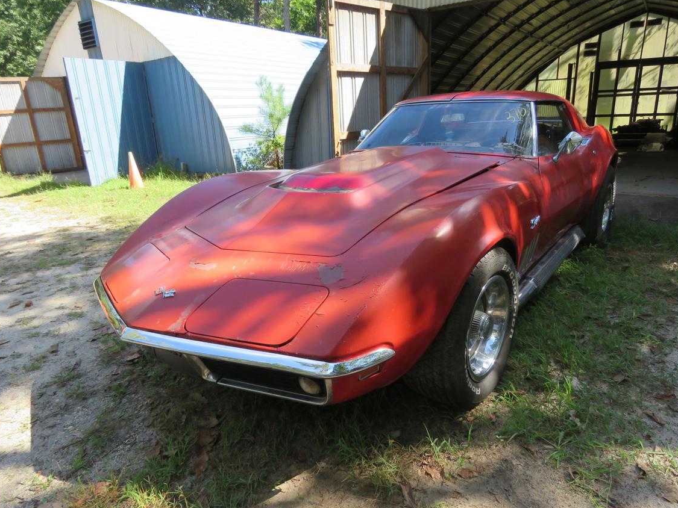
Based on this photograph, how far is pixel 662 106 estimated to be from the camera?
15.1m

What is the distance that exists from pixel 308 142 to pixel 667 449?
929 centimetres

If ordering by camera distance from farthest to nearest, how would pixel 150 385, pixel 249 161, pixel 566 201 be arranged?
pixel 249 161 > pixel 566 201 > pixel 150 385

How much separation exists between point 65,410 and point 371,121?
7.30m

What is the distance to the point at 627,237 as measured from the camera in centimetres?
488

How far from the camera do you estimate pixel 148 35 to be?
37.0 feet

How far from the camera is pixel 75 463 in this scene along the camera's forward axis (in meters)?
2.16

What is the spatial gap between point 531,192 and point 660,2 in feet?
48.7

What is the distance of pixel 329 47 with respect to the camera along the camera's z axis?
727 centimetres

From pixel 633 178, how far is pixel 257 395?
8650 mm

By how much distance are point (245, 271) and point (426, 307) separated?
793mm

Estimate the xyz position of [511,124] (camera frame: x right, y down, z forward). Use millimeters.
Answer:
(1257, -947, 3290)

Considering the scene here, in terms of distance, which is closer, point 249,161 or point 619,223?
point 619,223

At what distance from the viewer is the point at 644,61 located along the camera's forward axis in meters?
15.3

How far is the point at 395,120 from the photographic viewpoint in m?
3.82

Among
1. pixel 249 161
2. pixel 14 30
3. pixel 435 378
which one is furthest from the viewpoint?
pixel 14 30

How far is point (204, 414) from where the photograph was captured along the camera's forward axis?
2.44 meters

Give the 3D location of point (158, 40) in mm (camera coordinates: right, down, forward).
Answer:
(-4061, -4820, 10240)

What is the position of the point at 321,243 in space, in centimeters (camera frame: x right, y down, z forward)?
(-8, -5, 207)

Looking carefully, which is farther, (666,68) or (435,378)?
(666,68)

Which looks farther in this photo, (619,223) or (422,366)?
(619,223)

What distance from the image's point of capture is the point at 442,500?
1.88m

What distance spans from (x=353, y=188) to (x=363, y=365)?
111 cm
